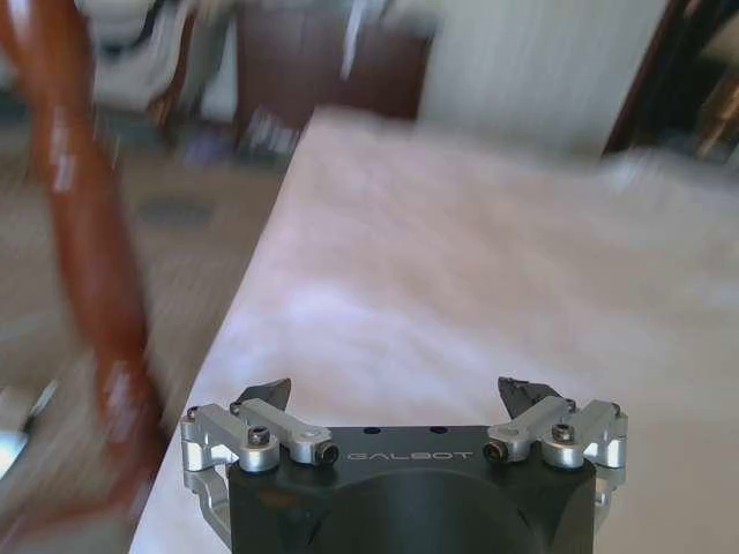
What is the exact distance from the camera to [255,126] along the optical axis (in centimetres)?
272.2
